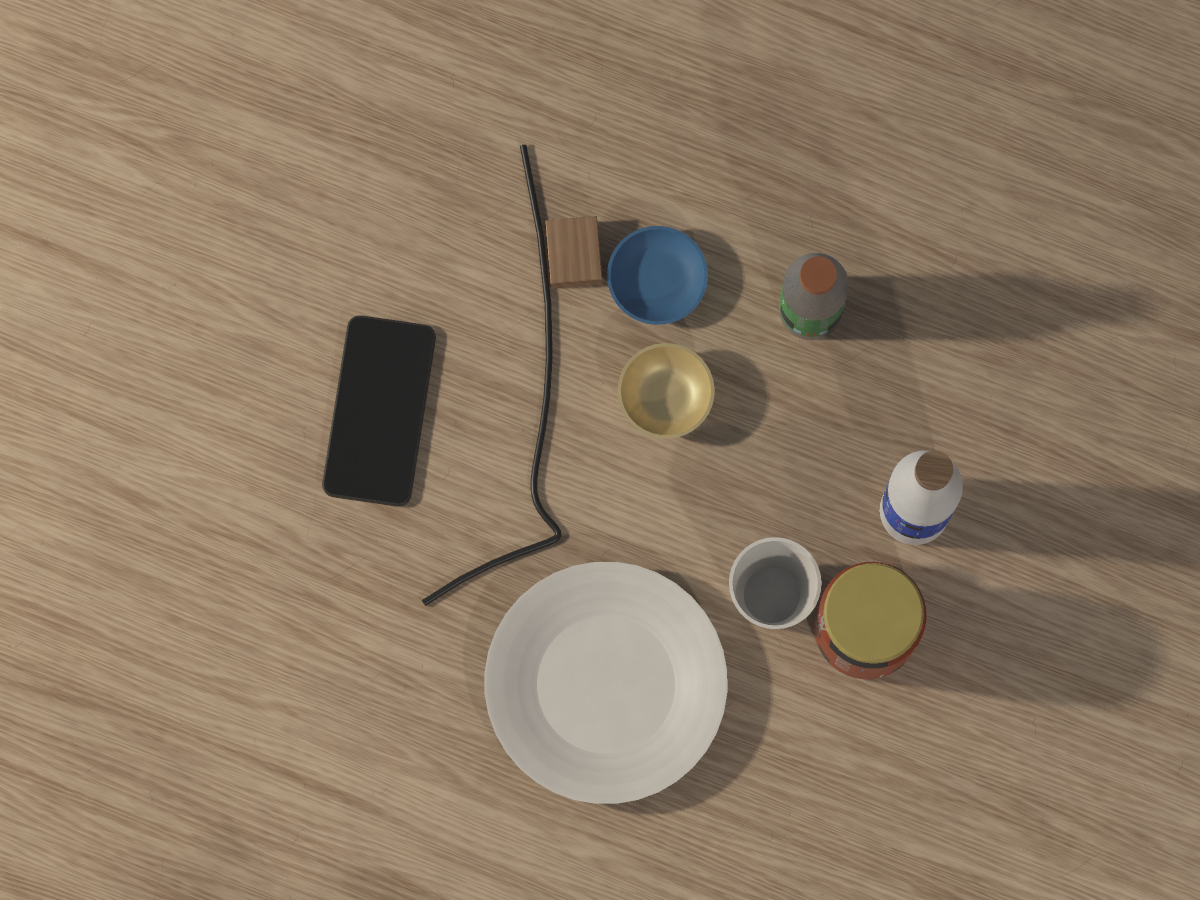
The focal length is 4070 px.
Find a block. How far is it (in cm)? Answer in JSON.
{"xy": [574, 252], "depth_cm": 349.5}
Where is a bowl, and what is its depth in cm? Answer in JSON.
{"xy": [666, 390], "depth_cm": 349.5}
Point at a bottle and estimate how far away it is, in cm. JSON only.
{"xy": [921, 497], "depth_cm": 330.5}
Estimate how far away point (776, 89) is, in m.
3.541
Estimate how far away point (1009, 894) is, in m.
3.429
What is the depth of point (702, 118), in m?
3.537
